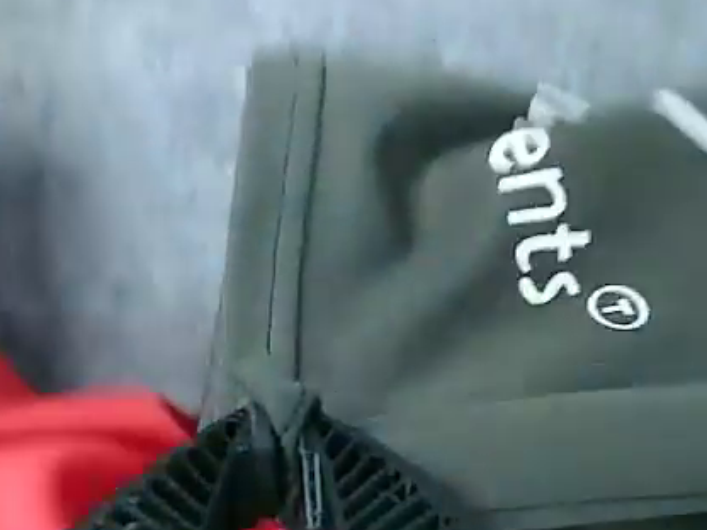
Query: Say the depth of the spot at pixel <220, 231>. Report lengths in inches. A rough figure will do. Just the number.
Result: 8
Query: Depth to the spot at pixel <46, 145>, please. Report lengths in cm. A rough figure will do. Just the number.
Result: 20
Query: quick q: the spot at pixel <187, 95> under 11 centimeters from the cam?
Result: no
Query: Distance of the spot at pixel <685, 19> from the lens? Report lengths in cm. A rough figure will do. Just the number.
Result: 21
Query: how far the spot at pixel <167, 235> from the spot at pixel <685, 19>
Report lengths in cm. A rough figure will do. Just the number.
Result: 14
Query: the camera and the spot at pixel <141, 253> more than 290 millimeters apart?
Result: no
